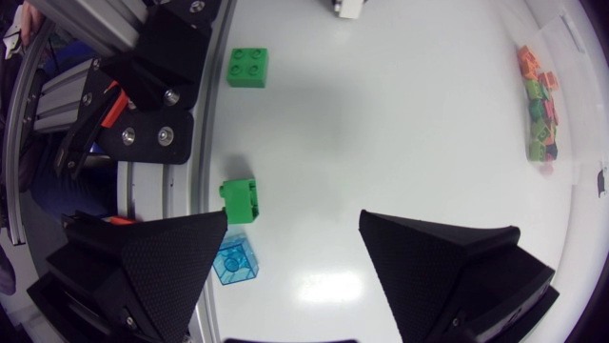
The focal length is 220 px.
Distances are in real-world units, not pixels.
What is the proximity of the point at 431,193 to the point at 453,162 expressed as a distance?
4.5 cm

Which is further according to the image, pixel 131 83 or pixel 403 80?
pixel 403 80

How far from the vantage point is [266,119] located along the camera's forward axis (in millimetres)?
184

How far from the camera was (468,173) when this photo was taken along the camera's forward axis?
184 millimetres

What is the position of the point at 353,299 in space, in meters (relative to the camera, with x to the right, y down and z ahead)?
(0.056, 0.135, 0.174)

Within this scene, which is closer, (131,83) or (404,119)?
(131,83)

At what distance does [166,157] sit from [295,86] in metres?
0.123

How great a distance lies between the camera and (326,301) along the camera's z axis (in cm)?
17.4

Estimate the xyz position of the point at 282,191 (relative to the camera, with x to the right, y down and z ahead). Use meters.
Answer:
(-0.012, 0.026, 0.180)

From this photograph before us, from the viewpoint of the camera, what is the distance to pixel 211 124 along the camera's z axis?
17.7 centimetres

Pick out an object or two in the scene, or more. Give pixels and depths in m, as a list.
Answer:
- green brick (238, 200): 0.147 m

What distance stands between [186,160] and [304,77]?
12.2cm

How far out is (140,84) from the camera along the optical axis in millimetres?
108

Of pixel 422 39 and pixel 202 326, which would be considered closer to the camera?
pixel 202 326

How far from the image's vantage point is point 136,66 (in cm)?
9.4

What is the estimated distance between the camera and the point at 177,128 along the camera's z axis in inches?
5.35

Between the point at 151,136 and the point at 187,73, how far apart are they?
0.175 ft

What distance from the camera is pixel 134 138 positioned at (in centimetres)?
13.4
